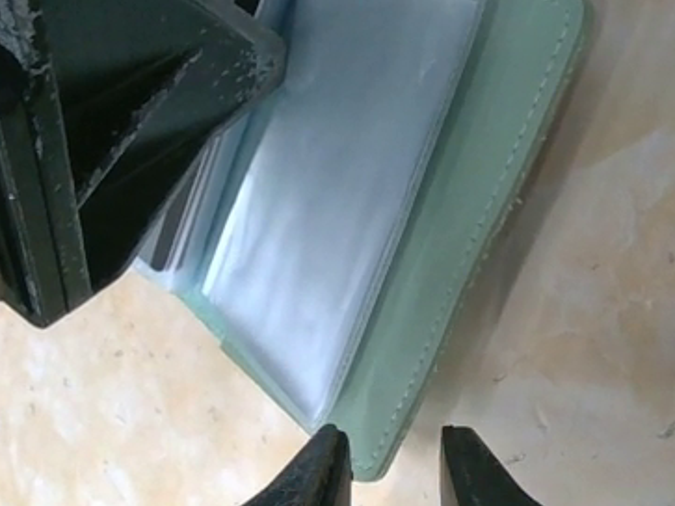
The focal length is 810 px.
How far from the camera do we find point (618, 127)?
0.151 metres

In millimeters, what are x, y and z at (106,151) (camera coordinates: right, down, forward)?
(-38, -17, 143)

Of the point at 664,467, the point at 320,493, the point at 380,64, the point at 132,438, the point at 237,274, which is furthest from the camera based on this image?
the point at 132,438

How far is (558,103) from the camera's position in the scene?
0.158 m

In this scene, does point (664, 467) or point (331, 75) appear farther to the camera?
point (331, 75)

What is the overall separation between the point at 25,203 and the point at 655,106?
108 mm

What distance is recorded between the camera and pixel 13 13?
0.106 m

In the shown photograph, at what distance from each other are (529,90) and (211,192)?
85 mm

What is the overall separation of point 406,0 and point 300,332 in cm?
7.6

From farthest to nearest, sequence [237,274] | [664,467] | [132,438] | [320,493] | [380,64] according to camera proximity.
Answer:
[132,438] → [237,274] → [380,64] → [664,467] → [320,493]

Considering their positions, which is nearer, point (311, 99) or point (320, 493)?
point (320, 493)

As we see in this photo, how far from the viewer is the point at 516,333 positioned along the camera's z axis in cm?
16.4

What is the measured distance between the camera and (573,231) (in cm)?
15.6

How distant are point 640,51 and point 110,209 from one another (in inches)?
4.10

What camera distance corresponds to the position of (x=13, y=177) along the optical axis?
0.387ft

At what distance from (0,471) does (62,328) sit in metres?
0.067

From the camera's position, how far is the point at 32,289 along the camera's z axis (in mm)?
135

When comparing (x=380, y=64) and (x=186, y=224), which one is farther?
(x=186, y=224)

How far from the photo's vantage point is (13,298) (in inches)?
5.54

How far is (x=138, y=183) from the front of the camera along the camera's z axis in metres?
0.165

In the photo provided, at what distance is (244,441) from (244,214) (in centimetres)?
6.1

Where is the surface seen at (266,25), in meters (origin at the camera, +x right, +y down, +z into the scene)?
(-0.015, -0.051, 0.188)

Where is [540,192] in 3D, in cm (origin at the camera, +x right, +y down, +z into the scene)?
(4.1, -1.2, 16.1)
